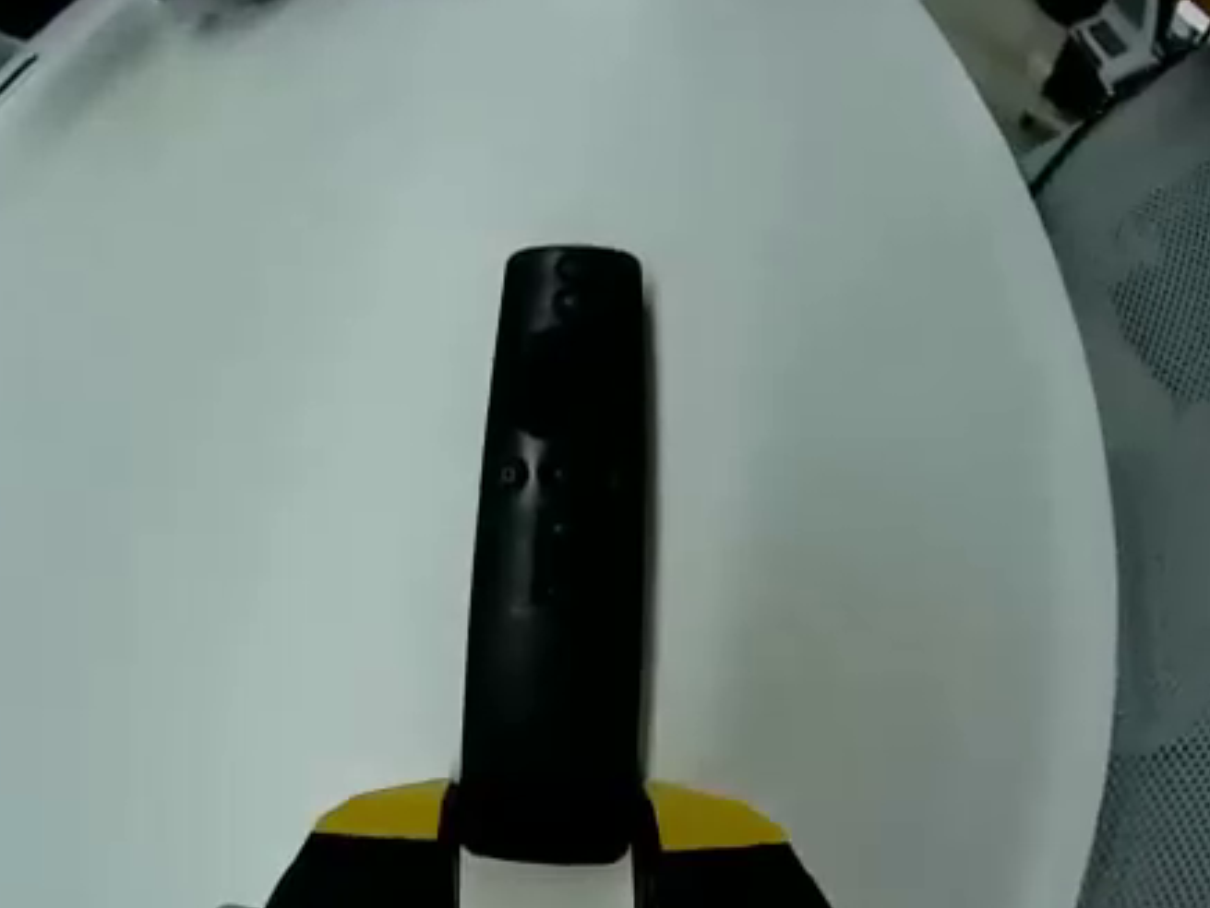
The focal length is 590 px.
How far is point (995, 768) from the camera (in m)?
0.12
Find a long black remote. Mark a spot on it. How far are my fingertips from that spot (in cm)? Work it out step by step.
Where the fingertips would meet: at (545, 719), depth ≈ 12.4 cm
Long black remote: at (555, 654), depth ≈ 11.5 cm
Ahead = object depth - fingertip depth = 11.5 - 12.4 = -0.9 cm
Right of the fingertips ≈ 0.2 cm
Down from the fingertips ≈ -1.8 cm
Distance = sqrt(ahead^2 + right^2 + down^2) = sqrt((-0.9)^2 + 0.2^2 + (-1.8)^2) = 2.0 cm
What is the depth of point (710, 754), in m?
0.13
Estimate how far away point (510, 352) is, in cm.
13.4
